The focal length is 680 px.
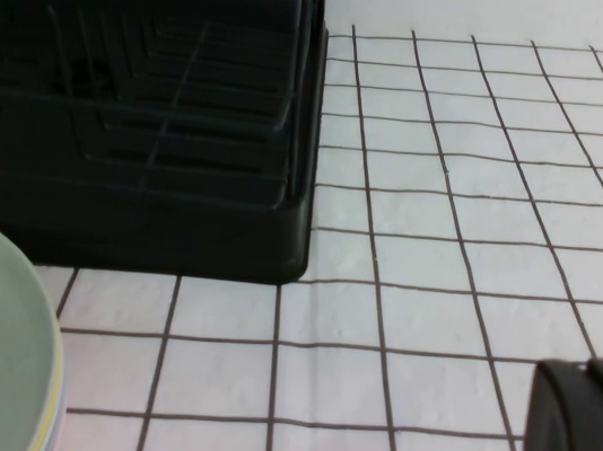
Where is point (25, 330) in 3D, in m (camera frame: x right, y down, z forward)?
(-0.113, 0.043, 0.282)

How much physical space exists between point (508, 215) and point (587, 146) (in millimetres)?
118

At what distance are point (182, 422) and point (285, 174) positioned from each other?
0.133m

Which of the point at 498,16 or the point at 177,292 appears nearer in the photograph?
the point at 177,292

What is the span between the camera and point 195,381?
1.034 feet

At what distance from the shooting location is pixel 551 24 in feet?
2.016

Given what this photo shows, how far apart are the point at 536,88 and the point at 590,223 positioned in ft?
0.559

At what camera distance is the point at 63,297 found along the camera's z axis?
345 mm

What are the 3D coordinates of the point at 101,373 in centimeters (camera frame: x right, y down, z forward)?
(-9.1, 6.8, 31.4)

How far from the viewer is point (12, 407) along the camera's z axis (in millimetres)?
268

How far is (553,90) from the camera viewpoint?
0.557 metres

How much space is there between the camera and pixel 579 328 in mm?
363

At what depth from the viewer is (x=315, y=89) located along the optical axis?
474 millimetres

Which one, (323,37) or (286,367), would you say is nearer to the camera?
(286,367)

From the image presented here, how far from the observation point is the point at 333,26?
0.613 m

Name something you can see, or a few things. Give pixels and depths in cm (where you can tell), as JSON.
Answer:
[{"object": "gridded table", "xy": [456, 233], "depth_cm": 40.9}, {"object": "rack", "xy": [151, 108]}]

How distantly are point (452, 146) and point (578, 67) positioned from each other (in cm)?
19.2

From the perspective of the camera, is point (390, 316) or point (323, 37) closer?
point (390, 316)
